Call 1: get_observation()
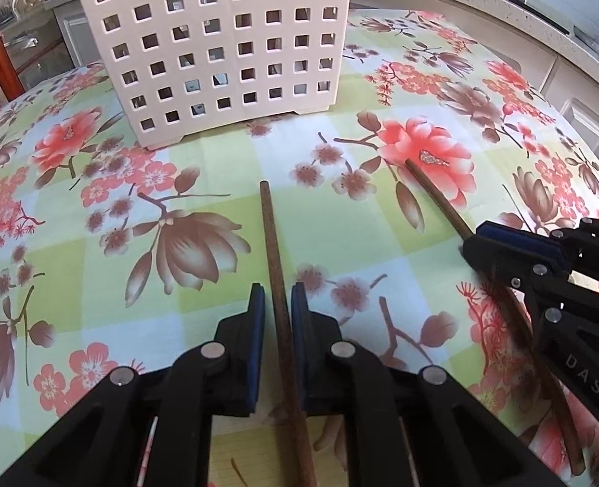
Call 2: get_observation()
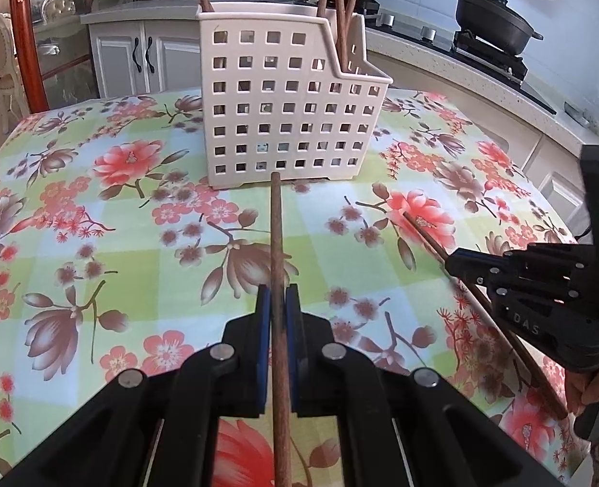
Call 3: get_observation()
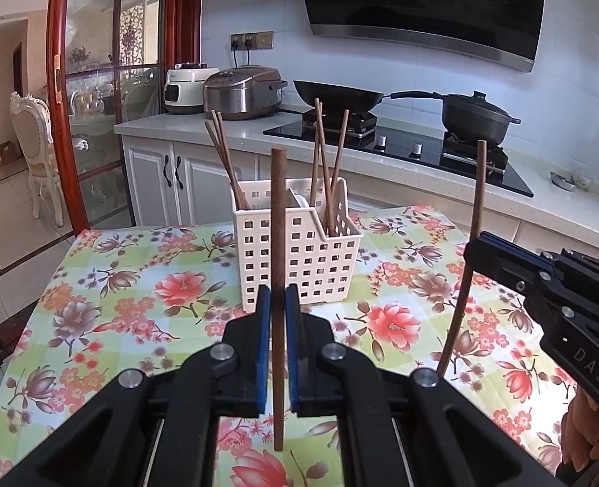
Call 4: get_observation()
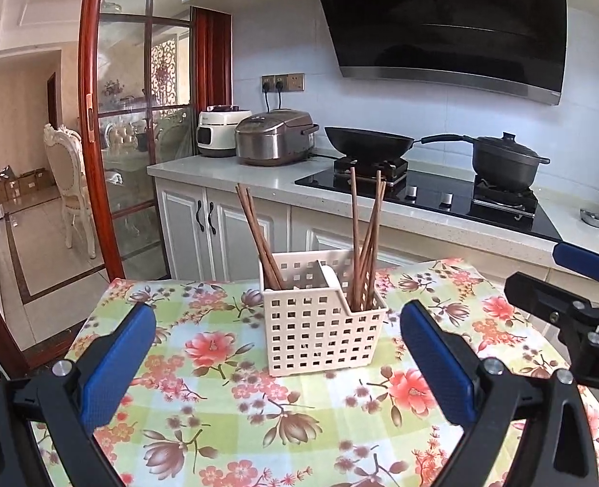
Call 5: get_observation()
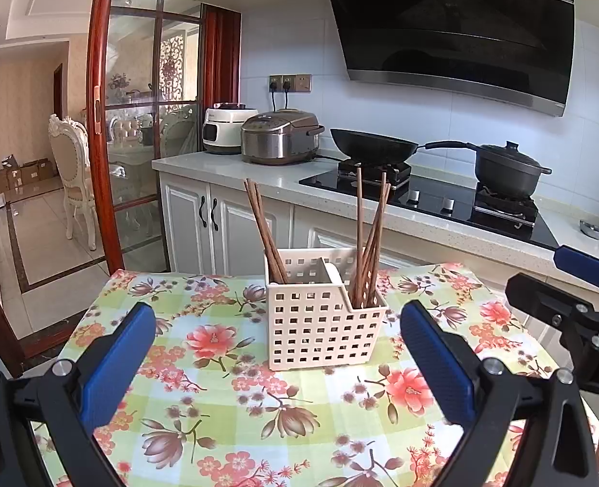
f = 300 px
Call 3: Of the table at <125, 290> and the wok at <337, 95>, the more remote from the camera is the wok.
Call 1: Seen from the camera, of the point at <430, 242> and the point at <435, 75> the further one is the point at <435, 75>.
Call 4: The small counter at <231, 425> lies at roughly 11.7 inches from the camera.
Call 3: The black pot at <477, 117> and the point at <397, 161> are 11.7 inches apart.
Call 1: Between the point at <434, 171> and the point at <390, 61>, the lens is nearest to the point at <434, 171>.
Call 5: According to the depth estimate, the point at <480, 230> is 25.0 inches from the camera.
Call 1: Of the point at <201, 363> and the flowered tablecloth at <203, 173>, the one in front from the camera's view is the point at <201, 363>.
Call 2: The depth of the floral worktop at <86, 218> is 8.0 inches.
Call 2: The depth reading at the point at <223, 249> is 8.3 inches.
